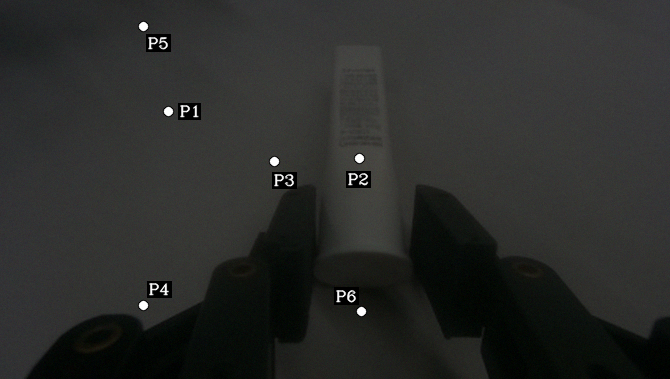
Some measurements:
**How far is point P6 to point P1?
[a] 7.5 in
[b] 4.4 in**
b

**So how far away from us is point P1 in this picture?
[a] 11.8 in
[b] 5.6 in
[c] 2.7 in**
b

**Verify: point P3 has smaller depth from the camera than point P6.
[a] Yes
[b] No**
b

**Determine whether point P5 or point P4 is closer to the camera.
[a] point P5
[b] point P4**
b

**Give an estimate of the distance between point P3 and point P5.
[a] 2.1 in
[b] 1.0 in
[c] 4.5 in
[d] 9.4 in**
c

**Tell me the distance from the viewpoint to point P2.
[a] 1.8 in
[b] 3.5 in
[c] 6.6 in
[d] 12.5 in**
b

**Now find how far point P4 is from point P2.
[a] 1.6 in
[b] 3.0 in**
b

